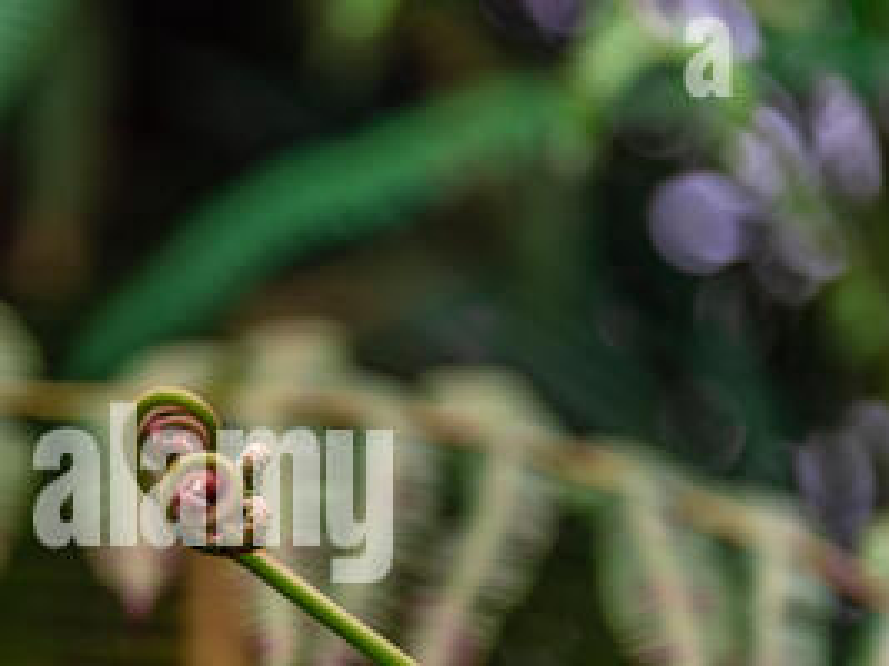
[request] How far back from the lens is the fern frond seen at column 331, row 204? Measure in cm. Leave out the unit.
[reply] 66.1
